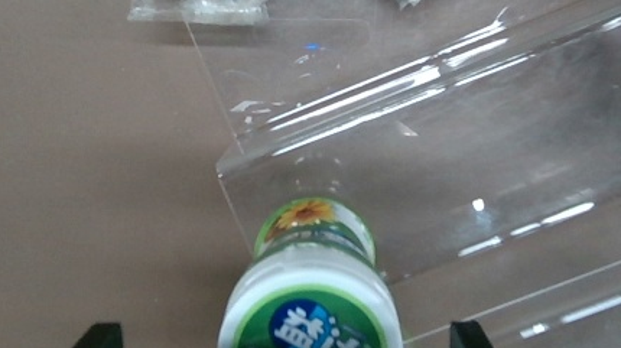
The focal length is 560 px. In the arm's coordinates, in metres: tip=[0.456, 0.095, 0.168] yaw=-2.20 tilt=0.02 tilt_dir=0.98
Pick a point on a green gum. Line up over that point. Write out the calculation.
Green gum: pixel (311, 344)
Spot straight below the gripper: (292, 323)
Offset right in the picture ≈ 0.005 m
Offset up in the picture ≈ -0.006 m
Picture right, in the arm's axes = (cos(yaw), sin(yaw)) = (cos(-2.20), sin(-2.20)) = (-0.589, -0.808)
Picture up, in the arm's axes = (-sin(yaw), cos(yaw)) = (0.808, -0.589)
Move = offset right · picture right + offset up · picture up = 0.005 · (-0.589, -0.808) + (-0.006) · (0.808, -0.589) = (-0.008, -0.001) m
New position = tip + move = (0.456, 0.095) + (-0.008, -0.001) = (0.448, 0.094) m
Length of the move = √((-0.008)² + (-0.001)²) = 0.008 m
Lined up before the move (within 0.02 m)? 0.008 < 0.02, so yes
